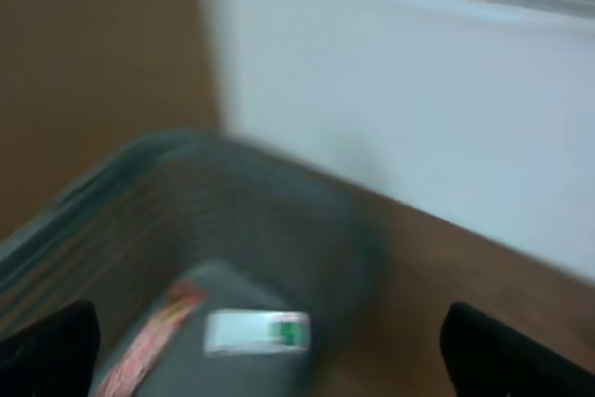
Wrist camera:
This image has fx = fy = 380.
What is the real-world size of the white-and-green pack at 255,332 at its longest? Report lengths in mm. About 147 mm.
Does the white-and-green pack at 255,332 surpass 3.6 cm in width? Yes.
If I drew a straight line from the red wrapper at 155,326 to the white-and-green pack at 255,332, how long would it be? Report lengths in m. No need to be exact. About 0.14 m.
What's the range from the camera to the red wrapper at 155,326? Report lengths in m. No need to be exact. About 0.52 m.
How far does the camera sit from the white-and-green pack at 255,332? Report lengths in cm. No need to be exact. About 51 cm.
